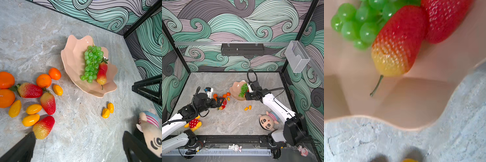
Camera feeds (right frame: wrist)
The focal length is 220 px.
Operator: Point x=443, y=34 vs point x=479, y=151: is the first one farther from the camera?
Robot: no
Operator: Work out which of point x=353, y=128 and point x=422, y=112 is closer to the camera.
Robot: point x=422, y=112
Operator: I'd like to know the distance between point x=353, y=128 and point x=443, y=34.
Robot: I get 0.130 m.
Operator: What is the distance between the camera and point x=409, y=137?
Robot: Around 0.240 m.
